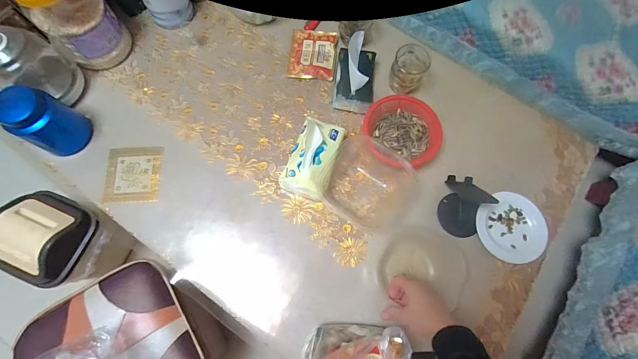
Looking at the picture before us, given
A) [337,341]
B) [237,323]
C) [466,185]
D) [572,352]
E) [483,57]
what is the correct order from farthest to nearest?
1. [483,57]
2. [572,352]
3. [466,185]
4. [237,323]
5. [337,341]

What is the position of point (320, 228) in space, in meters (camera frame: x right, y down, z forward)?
(0.004, 0.103, 0.645)

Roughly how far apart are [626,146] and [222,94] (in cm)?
130.6

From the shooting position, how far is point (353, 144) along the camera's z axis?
2.294ft

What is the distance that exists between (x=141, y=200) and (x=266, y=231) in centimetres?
27.2

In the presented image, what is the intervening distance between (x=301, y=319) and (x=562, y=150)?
0.695 m

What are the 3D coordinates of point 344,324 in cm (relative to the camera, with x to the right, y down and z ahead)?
(4.7, 27.0, 57.3)

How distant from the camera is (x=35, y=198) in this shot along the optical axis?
81.5cm

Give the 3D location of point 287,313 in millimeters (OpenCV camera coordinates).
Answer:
(-62, 261, 598)

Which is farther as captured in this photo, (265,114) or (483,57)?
(483,57)

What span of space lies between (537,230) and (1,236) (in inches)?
49.91

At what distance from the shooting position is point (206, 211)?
0.645 metres

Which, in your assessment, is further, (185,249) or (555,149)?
(555,149)

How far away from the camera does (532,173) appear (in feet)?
2.281

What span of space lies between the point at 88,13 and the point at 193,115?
29.6 centimetres

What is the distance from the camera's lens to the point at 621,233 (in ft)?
3.140

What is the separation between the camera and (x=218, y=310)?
1.978ft

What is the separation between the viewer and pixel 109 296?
730 millimetres

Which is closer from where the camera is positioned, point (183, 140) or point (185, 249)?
point (185, 249)

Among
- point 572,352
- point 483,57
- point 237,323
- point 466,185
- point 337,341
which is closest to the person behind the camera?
point 337,341

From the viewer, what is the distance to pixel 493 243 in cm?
64.6

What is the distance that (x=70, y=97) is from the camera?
70.9 cm

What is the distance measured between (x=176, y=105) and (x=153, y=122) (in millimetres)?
65
